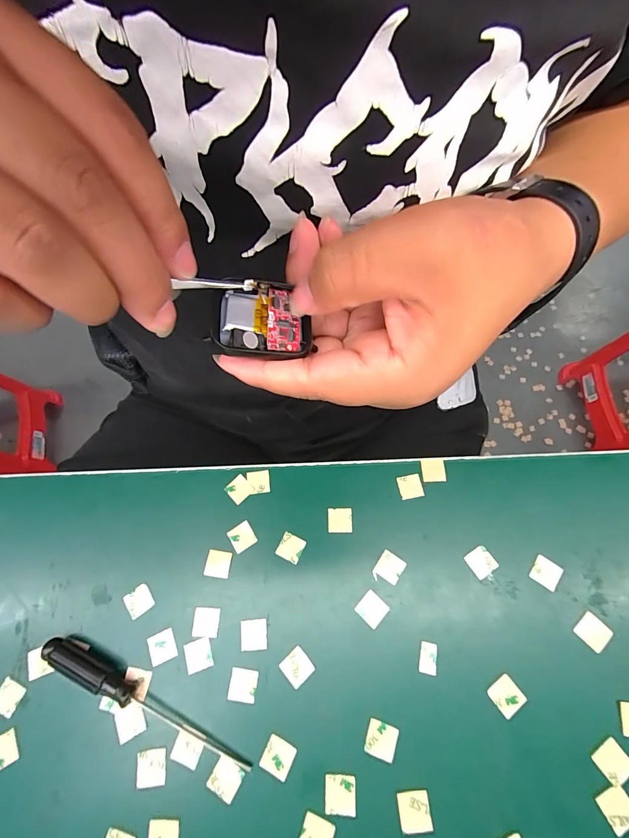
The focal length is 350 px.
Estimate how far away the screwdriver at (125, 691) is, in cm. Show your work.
Edges: (47, 640), (251, 766)
Actual size across the line of sight ~ 13.3 cm
Apparent size = sqrt((251 - 47)**2 + (766 - 640)**2) = 240 px
Distance from the camera = focal length * actual size / apparent size = 350 * 13.3 / 240 = 19.4 cm
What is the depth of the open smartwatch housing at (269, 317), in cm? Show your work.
Edges: (213, 335), (312, 335)
Actual size across the line of sight ~ 4.4 cm
Apparent size = 312 - 213 = 99 px
Distance from the camera = focal length * actual size / apparent size = 350 * 4.4 / 99 = 15.6 cm
